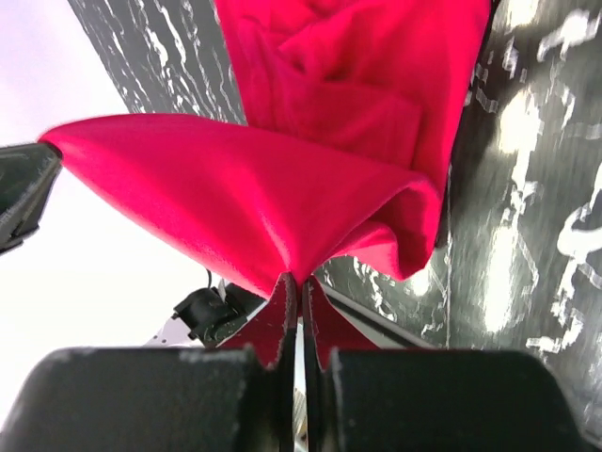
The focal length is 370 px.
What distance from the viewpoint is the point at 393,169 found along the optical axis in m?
0.201

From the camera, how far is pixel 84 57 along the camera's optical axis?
602 millimetres

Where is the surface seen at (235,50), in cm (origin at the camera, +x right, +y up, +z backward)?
(-5.9, 15.2, -31.1)

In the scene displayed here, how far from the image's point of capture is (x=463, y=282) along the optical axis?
0.945 feet

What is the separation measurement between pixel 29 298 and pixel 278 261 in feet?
2.350

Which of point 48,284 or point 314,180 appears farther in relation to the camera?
point 48,284

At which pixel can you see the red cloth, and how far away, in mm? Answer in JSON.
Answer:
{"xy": [310, 179], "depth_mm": 184}

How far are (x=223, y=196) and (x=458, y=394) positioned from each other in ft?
0.529

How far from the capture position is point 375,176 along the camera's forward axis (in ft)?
0.631

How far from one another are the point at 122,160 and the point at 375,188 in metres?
0.141

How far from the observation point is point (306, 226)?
0.158 metres

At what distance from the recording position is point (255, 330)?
0.283 feet

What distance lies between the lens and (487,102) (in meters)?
0.191

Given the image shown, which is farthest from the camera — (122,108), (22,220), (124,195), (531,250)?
(122,108)

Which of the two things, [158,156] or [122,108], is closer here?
[158,156]

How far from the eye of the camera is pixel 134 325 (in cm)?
83.1

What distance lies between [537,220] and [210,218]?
0.600ft

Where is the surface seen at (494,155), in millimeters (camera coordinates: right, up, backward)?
(107, 42, -206)
